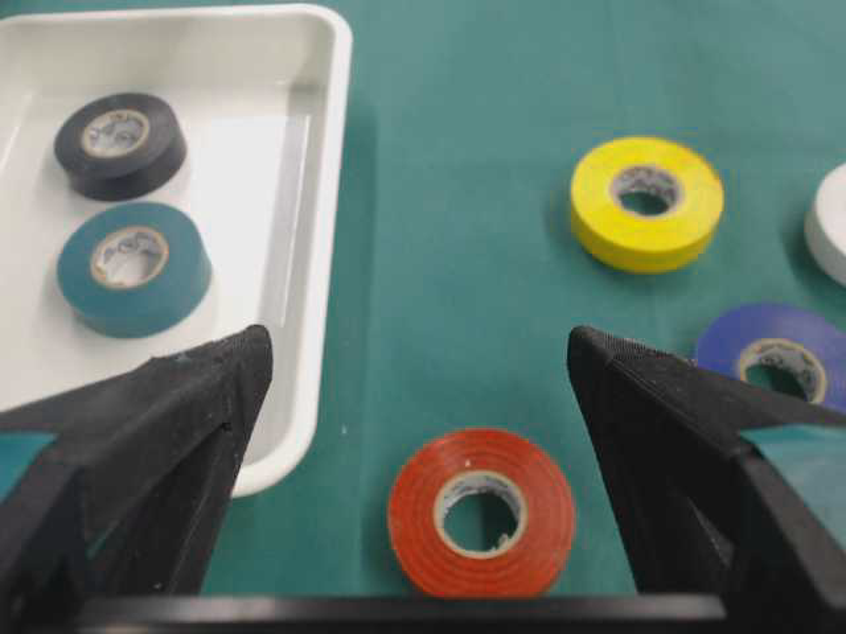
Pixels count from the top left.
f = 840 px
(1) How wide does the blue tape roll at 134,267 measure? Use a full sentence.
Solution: Edge to edge, the blue tape roll at 134,267 spans 6.9 centimeters.
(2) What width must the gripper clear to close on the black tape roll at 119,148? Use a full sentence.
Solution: The true width of the black tape roll at 119,148 is 6.5 centimeters.
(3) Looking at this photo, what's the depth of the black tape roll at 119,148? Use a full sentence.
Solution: Along the camera's viewing axis, the black tape roll at 119,148 is 46.7 centimeters out.
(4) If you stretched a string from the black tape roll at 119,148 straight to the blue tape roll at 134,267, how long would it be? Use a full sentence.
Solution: The estimated distance from the blue tape roll at 134,267 to the black tape roll at 119,148 is 8.0 centimeters.
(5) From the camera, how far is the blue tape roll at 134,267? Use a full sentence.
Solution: The blue tape roll at 134,267 sits 43.0 centimeters from the camera.
